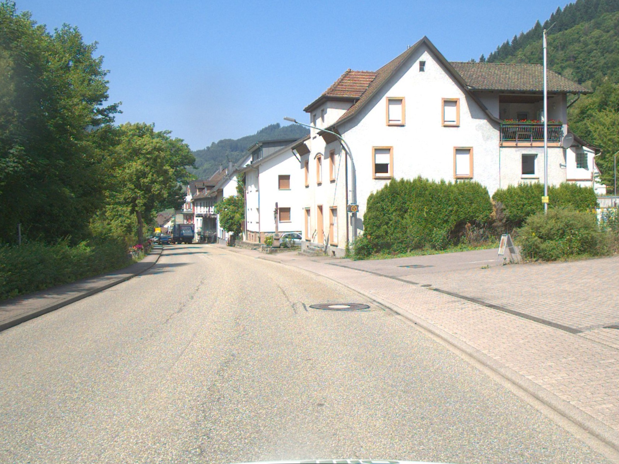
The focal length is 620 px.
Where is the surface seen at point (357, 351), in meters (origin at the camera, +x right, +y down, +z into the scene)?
(0.62, 1.47, 8.07)

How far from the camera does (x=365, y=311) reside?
12130 millimetres

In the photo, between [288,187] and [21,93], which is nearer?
[21,93]

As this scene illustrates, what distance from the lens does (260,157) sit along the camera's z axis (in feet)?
205

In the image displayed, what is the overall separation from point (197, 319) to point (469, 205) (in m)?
23.1

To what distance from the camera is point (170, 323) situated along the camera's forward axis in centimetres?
1064

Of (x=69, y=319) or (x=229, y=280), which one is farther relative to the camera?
(x=229, y=280)

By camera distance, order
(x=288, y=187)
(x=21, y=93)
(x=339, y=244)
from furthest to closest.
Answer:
(x=288, y=187)
(x=339, y=244)
(x=21, y=93)

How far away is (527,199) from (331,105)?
13.0 m

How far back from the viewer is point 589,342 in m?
7.63

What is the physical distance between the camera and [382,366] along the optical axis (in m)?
7.16

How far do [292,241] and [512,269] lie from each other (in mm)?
36716

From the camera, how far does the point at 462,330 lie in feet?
30.5

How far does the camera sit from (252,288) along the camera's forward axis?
17.0 m

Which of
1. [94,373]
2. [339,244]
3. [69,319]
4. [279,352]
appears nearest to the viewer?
[94,373]

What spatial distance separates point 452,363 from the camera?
7.20 metres

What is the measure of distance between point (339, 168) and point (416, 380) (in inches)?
1170

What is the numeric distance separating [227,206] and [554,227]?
58341 millimetres

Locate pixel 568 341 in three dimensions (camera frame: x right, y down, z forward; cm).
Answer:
(324, 130, 779)

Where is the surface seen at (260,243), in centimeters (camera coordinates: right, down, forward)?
(-468, 108, 5943)

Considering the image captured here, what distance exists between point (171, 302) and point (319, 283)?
598 cm

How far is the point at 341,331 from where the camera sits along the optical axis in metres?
9.66
